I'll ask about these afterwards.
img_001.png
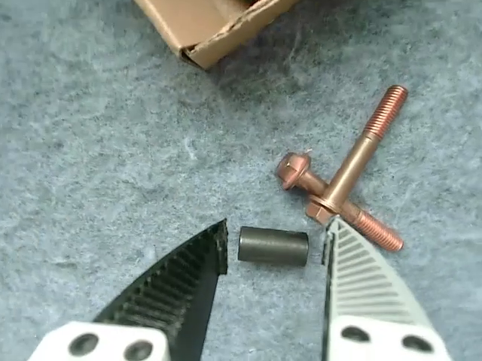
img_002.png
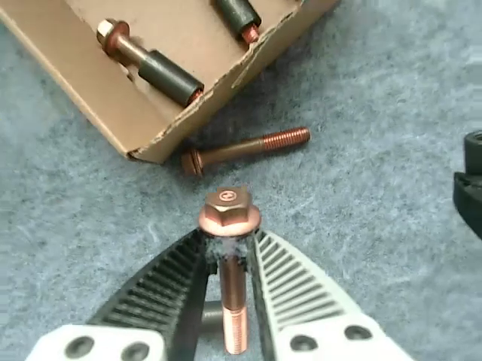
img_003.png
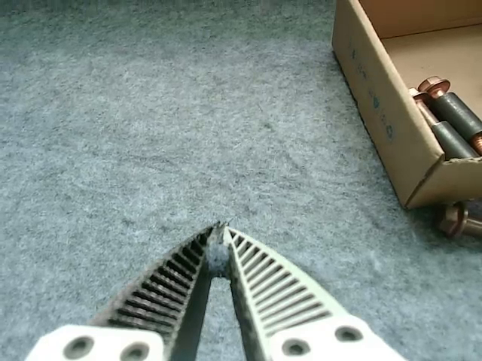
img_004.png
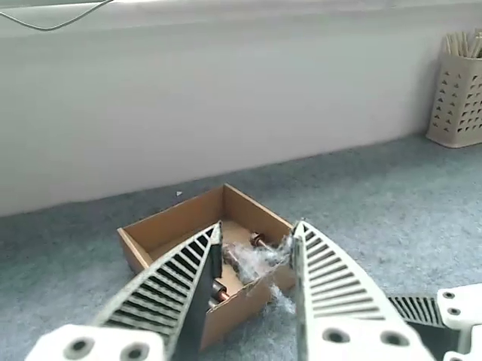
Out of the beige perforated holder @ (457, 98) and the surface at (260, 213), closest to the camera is the surface at (260, 213).
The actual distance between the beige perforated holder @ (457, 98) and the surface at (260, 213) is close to 435 mm.
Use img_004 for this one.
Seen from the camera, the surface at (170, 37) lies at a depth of 452 mm.
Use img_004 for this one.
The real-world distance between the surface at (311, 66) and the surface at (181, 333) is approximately 518 mm.
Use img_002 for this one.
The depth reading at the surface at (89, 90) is 164 mm.
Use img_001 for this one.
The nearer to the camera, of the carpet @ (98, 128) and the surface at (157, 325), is the surface at (157, 325).
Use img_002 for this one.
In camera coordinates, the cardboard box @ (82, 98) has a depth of 155 mm.
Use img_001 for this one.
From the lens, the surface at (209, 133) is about 173 mm away.
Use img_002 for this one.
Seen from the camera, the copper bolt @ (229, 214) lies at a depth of 114 mm.
